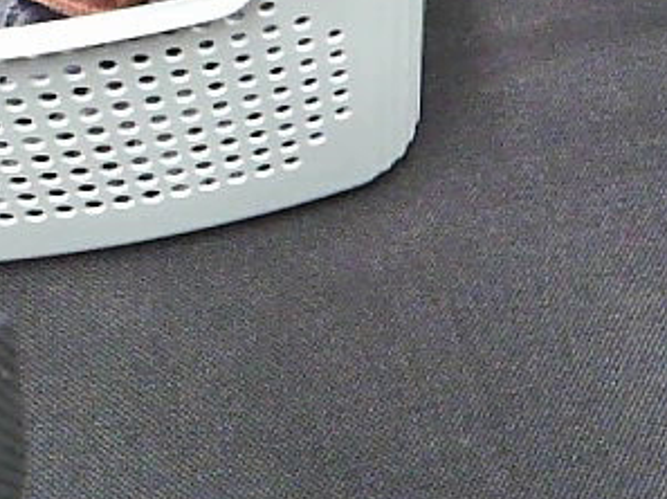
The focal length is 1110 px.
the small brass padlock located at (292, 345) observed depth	small brass padlock not found
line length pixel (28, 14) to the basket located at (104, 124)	54 mm
